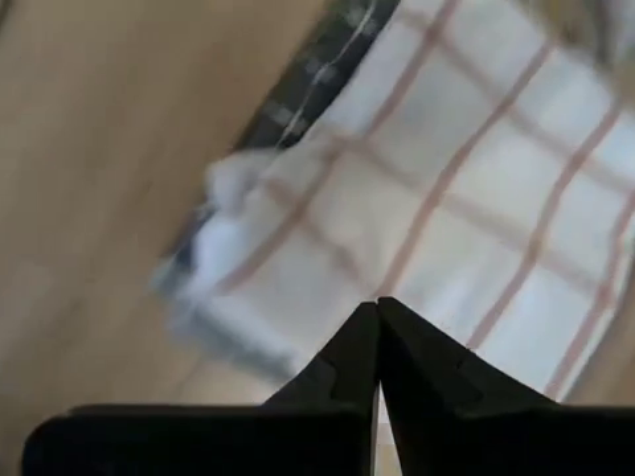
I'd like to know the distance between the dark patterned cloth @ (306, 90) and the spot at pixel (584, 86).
17.3 cm

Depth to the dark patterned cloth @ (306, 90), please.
23.8 cm

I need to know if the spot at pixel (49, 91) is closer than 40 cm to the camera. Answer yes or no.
Yes

